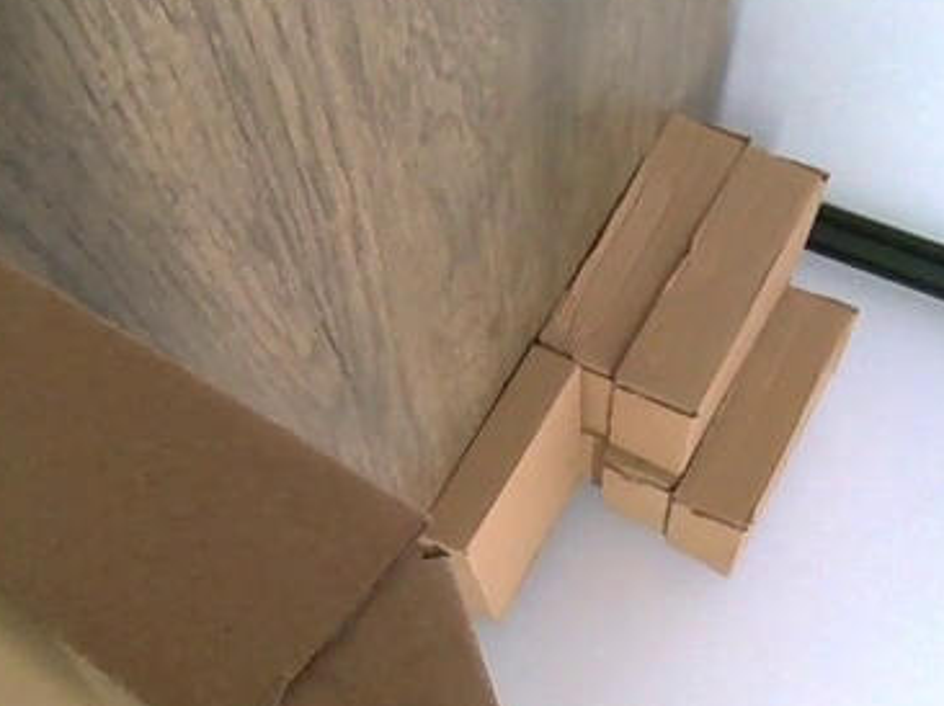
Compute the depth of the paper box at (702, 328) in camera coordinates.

598mm

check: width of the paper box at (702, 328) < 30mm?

No

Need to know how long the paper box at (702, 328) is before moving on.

205mm

